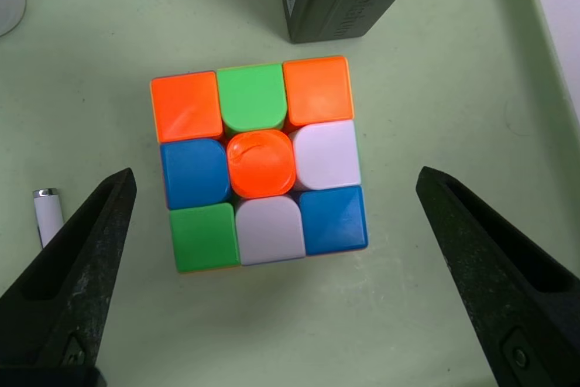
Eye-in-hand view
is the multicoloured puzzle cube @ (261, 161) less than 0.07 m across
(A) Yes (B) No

A

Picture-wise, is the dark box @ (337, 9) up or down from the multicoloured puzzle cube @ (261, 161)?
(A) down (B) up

B

